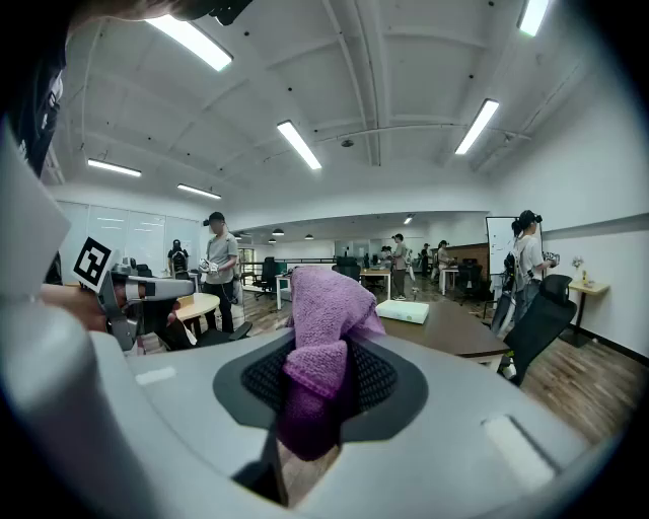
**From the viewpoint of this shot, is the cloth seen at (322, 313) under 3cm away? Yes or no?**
No.

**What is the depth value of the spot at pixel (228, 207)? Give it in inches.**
206.5in.

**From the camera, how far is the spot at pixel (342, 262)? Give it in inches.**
110.9in.

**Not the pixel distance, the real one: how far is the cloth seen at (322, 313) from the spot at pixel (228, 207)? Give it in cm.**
662.9cm.

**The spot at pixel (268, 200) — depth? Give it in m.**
4.548m.

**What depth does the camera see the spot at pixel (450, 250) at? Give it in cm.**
465.6cm.

